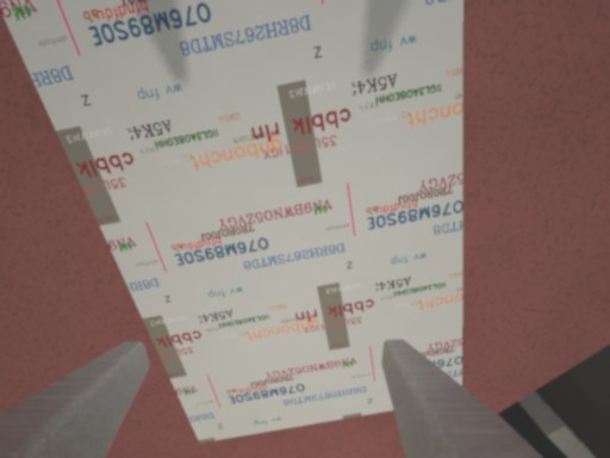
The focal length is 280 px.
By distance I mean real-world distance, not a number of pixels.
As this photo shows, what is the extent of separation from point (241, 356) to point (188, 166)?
132mm

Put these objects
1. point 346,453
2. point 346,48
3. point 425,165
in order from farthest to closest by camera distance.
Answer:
point 346,453 → point 425,165 → point 346,48

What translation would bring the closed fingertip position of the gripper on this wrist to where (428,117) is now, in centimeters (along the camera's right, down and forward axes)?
(7.8, -10.0, 5.7)

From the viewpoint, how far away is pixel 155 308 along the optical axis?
183 millimetres

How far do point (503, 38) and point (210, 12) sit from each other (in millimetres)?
142

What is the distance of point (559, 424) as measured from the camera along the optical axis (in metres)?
0.99

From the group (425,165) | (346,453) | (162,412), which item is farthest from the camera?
(346,453)

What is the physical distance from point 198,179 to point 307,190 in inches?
2.40

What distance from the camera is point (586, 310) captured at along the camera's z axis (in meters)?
0.20

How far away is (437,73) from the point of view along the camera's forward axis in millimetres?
143

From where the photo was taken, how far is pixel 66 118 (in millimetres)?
144

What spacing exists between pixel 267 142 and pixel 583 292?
0.23 m

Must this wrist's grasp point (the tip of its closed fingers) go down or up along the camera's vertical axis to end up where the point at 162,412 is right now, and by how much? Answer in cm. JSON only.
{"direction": "down", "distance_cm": 9.7}

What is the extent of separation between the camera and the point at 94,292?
178 millimetres

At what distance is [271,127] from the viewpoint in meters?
0.15

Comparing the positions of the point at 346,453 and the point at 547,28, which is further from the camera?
the point at 346,453

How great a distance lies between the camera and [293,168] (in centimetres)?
15.6

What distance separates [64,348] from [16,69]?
0.17m

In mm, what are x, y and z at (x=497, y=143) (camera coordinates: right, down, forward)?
(106, -47, 156)

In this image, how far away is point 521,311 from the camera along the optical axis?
0.20 m

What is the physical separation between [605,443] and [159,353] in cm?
247.9

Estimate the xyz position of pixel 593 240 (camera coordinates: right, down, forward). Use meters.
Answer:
(0.182, 0.007, 0.178)

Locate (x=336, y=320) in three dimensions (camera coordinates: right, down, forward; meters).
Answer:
(0.021, 0.062, 0.191)

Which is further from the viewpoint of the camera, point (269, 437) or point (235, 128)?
point (269, 437)

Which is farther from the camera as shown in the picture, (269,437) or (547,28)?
(269,437)

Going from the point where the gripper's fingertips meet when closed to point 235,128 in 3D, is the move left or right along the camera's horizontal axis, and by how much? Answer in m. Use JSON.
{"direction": "left", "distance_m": 0.023}

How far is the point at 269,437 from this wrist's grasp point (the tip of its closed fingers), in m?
0.18
